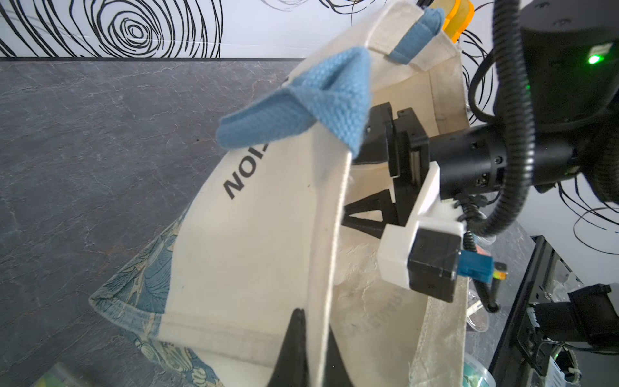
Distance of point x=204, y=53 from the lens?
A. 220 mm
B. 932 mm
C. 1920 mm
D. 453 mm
D. 453 mm

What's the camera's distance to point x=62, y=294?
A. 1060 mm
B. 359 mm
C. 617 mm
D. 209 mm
D. 209 mm

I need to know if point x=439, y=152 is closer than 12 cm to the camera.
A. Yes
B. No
B. No

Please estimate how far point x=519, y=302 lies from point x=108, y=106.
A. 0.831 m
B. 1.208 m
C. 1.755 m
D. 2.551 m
A. 0.831 m

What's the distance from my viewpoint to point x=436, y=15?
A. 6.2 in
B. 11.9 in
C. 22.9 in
A. 6.2 in

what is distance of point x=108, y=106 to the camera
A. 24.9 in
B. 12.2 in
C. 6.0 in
B. 12.2 in

